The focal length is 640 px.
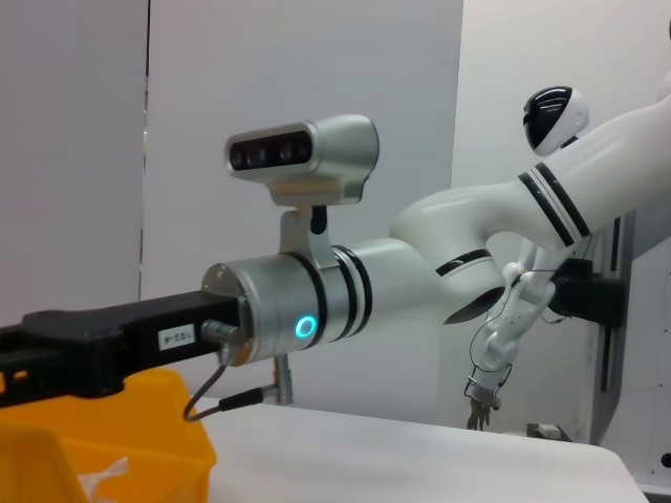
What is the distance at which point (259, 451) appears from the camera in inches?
25.58

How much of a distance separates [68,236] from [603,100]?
2.177 m

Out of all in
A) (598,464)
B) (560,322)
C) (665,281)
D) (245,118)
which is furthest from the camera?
(560,322)

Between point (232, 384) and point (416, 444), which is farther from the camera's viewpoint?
point (232, 384)

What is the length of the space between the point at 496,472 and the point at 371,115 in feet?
1.461

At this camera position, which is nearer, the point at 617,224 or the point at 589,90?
the point at 617,224

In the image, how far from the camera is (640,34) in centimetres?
236.2

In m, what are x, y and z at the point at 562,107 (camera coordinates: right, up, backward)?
(0.704, 0.444, -1.939)

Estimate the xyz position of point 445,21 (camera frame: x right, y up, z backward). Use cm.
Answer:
(14.3, 28.7, -79.1)

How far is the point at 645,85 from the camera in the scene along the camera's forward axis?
7.778ft

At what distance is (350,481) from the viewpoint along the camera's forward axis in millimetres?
586

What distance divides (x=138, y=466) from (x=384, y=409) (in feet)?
1.348

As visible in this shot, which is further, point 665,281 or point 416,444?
point 665,281

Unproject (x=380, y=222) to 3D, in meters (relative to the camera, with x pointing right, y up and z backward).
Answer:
(0.066, 0.041, -0.818)

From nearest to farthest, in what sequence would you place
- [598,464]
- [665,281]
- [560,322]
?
[598,464] → [665,281] → [560,322]

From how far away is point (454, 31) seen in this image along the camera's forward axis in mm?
791

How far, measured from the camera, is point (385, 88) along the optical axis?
809 millimetres

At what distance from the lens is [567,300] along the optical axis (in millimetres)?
1899

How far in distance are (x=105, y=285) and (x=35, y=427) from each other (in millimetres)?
488

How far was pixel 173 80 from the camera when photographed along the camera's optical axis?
855mm

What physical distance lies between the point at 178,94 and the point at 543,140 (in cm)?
144.1

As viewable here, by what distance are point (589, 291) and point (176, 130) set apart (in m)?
1.438

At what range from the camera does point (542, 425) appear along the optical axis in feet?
7.003
